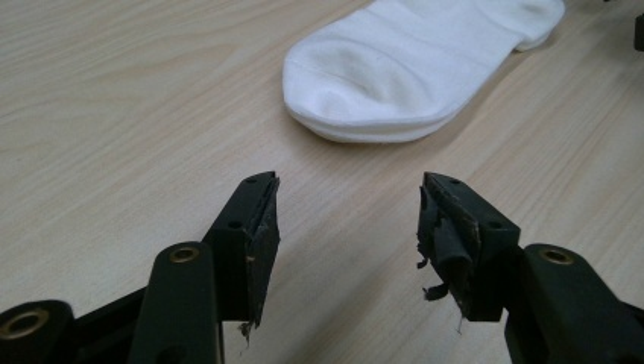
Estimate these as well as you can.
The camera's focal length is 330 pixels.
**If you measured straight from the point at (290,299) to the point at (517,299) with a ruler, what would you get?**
I'd say 2.7 in.

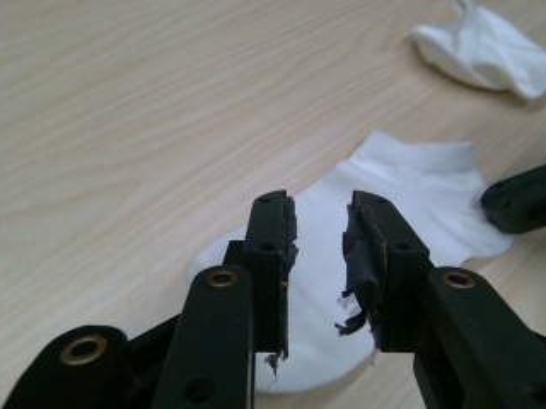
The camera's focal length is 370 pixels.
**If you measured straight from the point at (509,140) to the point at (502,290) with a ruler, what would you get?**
I'd say 4.4 in.

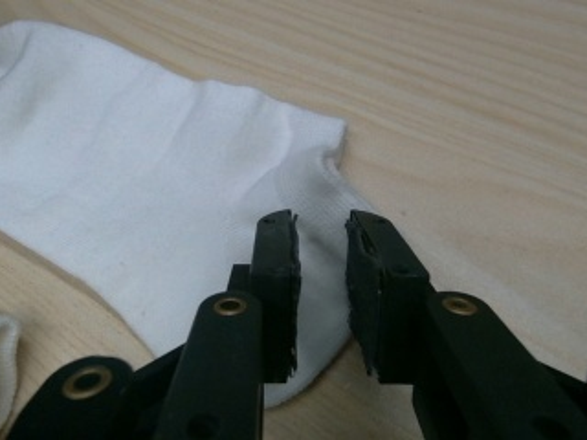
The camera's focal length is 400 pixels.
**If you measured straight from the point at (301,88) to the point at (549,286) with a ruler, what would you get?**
I'd say 4.1 in.

